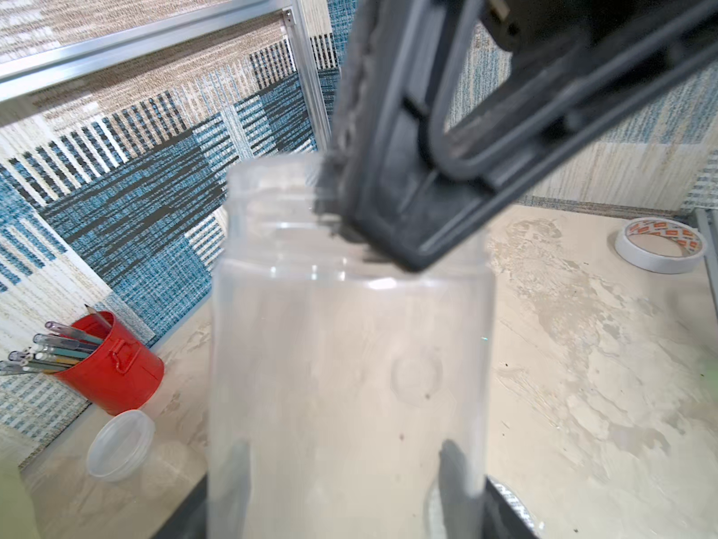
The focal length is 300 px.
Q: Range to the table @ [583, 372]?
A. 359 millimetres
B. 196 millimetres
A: A.
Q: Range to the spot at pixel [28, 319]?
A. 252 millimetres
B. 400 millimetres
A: B.
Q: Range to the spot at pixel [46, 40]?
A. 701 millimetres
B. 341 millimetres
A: B.
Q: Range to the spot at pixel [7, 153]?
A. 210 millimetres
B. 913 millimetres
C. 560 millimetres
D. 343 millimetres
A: D.
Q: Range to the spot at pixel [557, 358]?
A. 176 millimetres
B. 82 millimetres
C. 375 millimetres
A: C.
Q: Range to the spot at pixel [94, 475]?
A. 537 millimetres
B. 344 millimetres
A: B.
